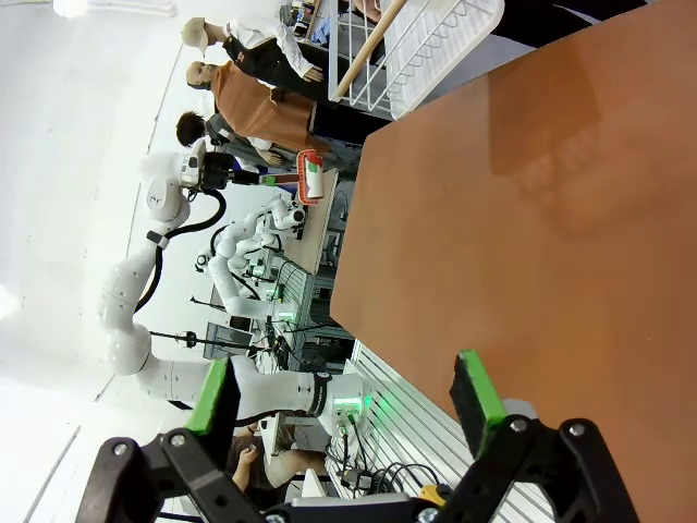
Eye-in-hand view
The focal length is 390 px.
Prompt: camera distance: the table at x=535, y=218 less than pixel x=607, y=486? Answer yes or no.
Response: No.

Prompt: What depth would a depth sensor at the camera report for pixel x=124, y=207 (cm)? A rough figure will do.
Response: 317 centimeters.

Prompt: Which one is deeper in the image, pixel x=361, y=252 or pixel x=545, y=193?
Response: Pixel x=361, y=252.

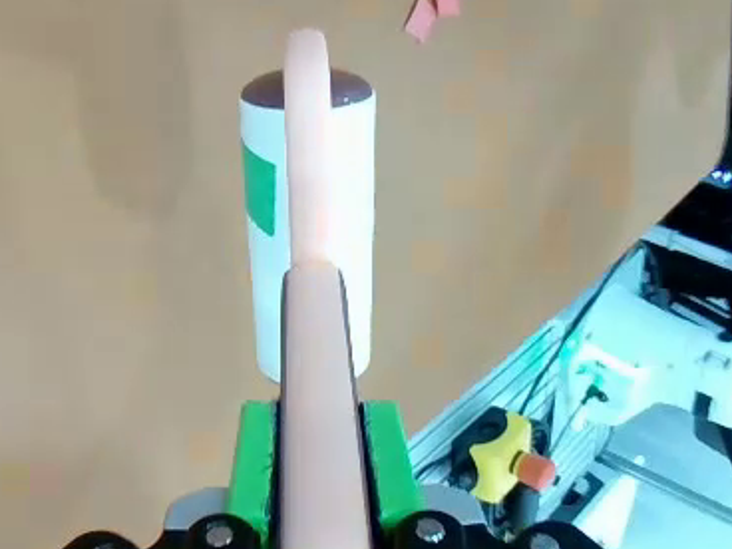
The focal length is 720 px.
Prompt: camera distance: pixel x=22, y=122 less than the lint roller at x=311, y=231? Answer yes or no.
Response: No.

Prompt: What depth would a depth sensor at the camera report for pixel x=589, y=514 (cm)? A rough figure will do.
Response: 113 centimeters.

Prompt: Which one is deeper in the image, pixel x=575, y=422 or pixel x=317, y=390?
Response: Pixel x=575, y=422.

